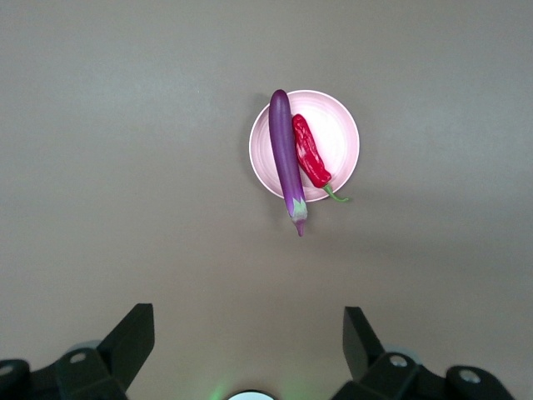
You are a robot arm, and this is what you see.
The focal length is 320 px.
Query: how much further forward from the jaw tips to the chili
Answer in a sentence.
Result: The remaining forward travel before the fingers are even with the chili is 16.2 in.
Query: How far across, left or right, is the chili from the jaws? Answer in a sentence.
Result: Seen from the wrist camera, the chili is offset from the fingertips by 3.2 in to the right.
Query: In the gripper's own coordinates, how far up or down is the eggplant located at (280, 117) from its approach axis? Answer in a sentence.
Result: The gripper's vertical error to the eggplant located at (280, 117), expressed in its own frame, is 6.8 in up.
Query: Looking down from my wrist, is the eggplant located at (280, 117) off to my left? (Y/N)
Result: N
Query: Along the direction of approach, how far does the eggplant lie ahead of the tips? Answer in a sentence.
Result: Depth-wise, along the approach, the eggplant lies in front of the fingers by 15.3 in.
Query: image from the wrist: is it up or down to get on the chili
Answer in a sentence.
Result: In the gripper's camera frame, the direction toward the chili is up.
